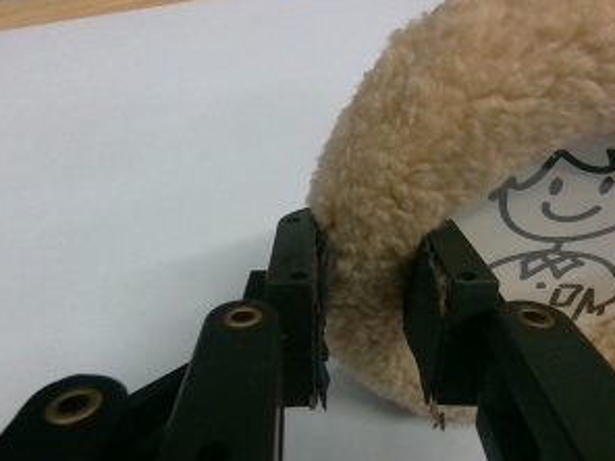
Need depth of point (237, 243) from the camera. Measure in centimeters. 18.7cm.
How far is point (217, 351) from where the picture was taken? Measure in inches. 2.6in.
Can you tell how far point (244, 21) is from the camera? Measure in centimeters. 30.6cm.
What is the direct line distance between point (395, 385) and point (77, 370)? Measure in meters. 0.106m.
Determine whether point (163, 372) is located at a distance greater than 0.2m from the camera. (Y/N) N.
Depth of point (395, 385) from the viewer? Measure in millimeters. 122mm.
